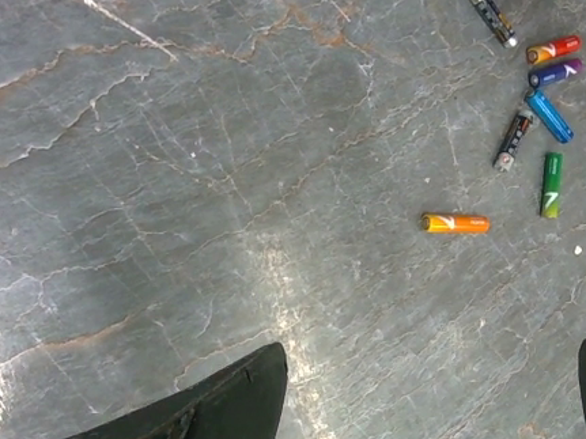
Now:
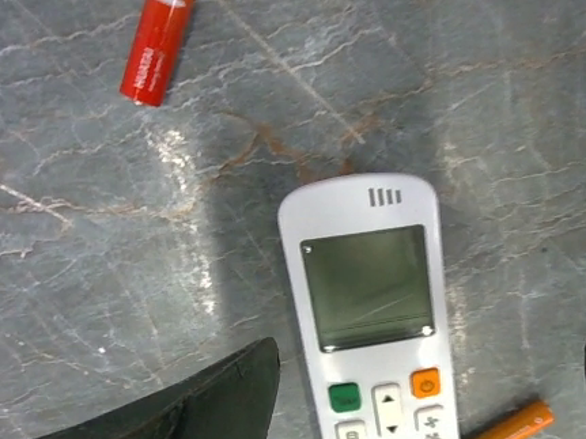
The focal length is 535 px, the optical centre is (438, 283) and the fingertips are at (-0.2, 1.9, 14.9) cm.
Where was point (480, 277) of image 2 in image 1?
[423, 114]
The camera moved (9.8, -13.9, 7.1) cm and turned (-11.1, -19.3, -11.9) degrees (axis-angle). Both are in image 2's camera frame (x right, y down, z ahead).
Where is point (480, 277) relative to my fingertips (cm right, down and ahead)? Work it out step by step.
Same point in image 1: (423, 114)
Lens distortion: small
Corrected for the turn = (423, 114) rotated by (11.1, 19.3, 11.9) degrees = (669, -4)
Shift in y = -4 - 277 = -281 px
Pixels from centre = -4 - 283 = -287 px
Depth = (focal length * move down - pixels from centre * move ahead) / shift = (535 * (-13.9) - (-287) * 7.1) / (-281) = (-7436.5 - (-2037.7)) / (-281) = -5398.8 / (-281) = 19.2 cm
Right of the camera = (x - centre x) * depth / focal length = (480 - 438) * 19.2 / 535 = 1.5 cm
Down from the camera = (y - centre y) * depth / focal length = (277 - 283) * 19.2 / 535 = -0.2 cm
From the fingertips = (right, down, depth) - fingertips = (1.5, -0.2, 19.2) - (-0.2, 1.9, 14.9) = (1.7, -2.1, 4.3) cm
Between the fingers? no
